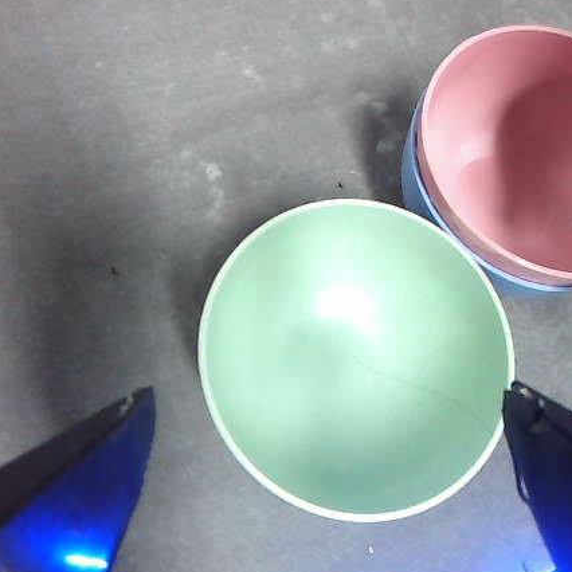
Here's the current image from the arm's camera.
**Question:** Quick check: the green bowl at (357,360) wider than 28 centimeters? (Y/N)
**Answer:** N

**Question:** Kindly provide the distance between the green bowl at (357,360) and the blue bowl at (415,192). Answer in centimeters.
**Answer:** approximately 10.1 centimeters

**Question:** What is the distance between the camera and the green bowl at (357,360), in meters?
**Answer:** approximately 0.352 meters

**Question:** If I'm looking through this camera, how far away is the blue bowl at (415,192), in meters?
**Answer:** approximately 0.336 meters

